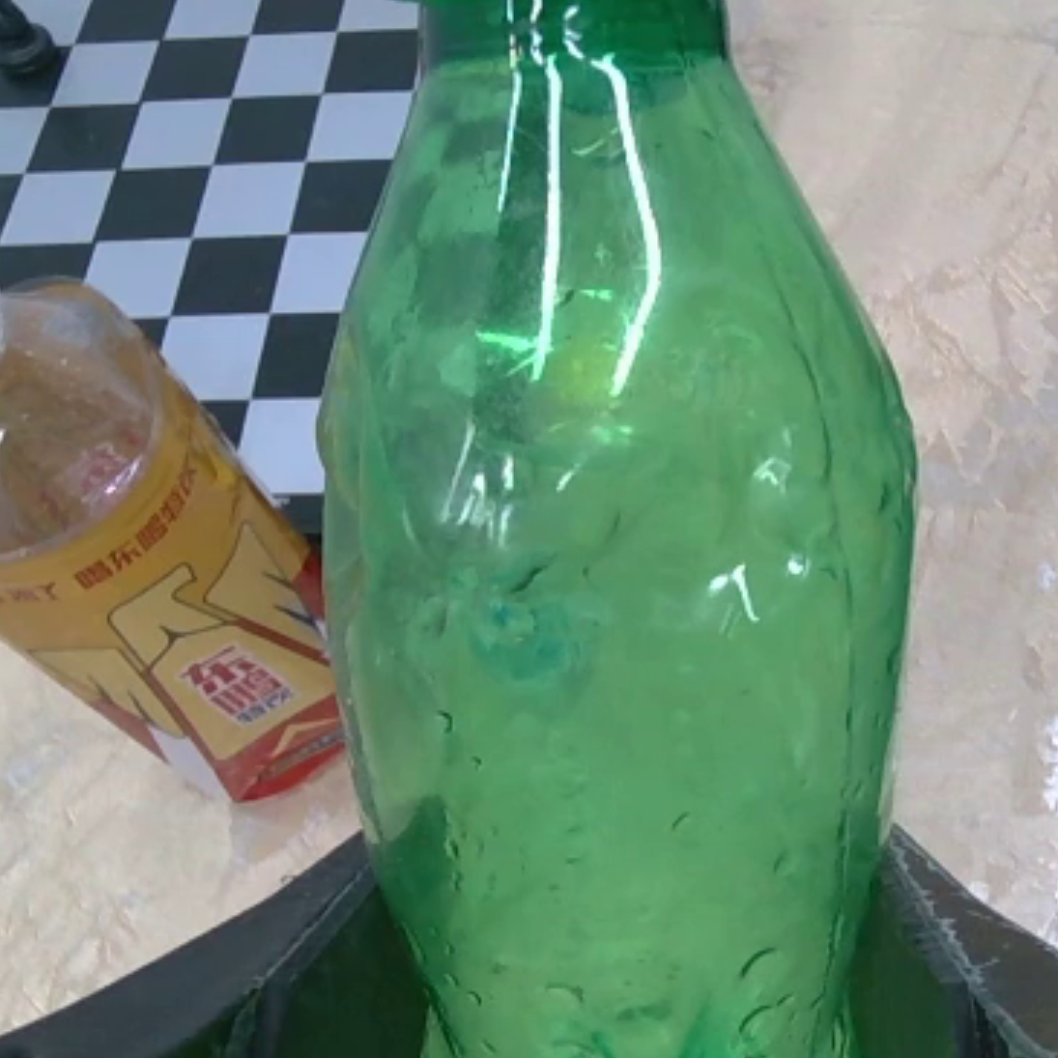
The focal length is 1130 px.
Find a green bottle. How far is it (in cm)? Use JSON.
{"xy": [615, 427], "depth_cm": 8.5}
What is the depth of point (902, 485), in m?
0.10
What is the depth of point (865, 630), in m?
0.10
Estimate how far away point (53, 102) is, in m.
0.43
